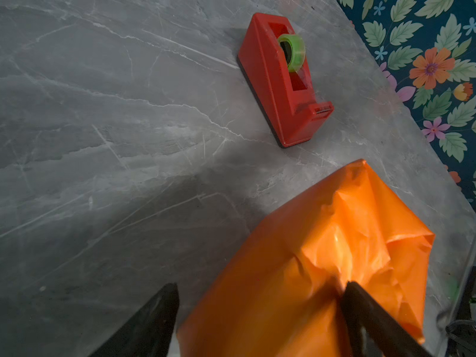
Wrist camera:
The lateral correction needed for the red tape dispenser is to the right.
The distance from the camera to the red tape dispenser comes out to 9.4 inches.
